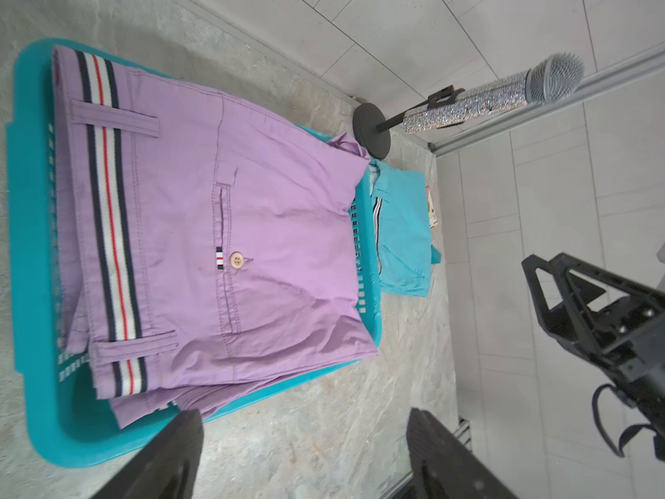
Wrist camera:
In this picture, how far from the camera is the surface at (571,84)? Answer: The camera is 34.9 centimeters from the surface at (571,84).
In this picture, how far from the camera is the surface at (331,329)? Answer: Close to 31.8 centimeters.
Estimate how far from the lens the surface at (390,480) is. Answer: It's roughly 53.2 centimeters from the lens.
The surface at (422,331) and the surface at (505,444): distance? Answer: That's roughly 36.1 centimeters.
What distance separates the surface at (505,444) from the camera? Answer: Roughly 72.8 centimeters.
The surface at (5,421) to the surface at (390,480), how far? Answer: About 57.0 centimeters, straight-line.
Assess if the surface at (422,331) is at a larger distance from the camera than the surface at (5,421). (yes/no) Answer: Yes.
